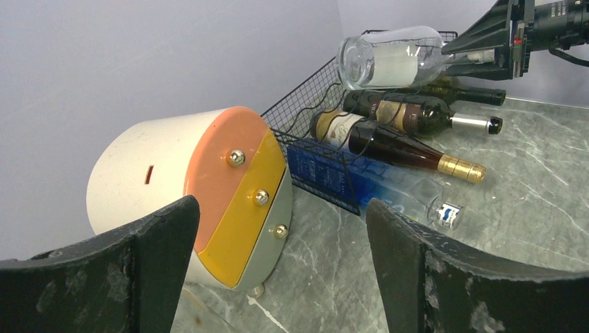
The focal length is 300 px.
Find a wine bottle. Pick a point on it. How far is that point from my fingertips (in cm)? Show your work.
Where the fingertips would meet: at (281, 203), depth ≈ 14.9 cm
Wine bottle: at (342, 128), depth ≈ 56.6 cm
Forward = object depth - fingertip depth = 56.6 - 14.9 = 41.7 cm
Right of the fingertips ≈ 9.9 cm
Down from the fingertips ≈ -9.2 cm
Total distance = √(forward² + right² + down²) = √(41.7² + 9.9² + (-9.2)²) = 43.8 cm
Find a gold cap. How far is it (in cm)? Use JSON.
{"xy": [455, 166], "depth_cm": 46.2}
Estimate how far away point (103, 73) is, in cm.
48.2
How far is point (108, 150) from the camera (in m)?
0.390
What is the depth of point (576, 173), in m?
0.440
